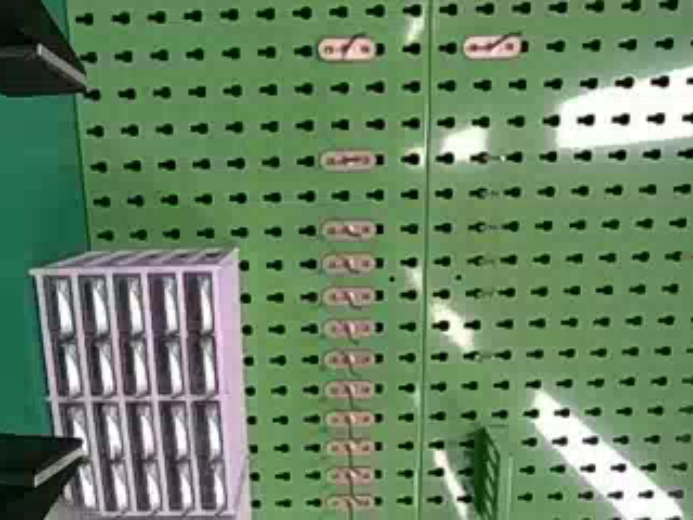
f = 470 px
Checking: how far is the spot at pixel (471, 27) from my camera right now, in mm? Relative to the camera, the spot at pixel (471, 27) sits at a depth of 654 millimetres.
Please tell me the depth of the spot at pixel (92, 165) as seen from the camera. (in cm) The camera sees the spot at pixel (92, 165) at a depth of 64 centimetres.
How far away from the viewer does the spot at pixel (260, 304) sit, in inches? The z-distance from the camera to the spot at pixel (260, 304) is 27 inches.
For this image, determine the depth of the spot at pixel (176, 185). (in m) The range from the camera to the spot at pixel (176, 185) is 0.66 metres.
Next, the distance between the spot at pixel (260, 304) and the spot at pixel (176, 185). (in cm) The real-world distance between the spot at pixel (260, 304) and the spot at pixel (176, 185) is approximately 21 centimetres.
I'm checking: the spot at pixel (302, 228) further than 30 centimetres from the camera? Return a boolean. True
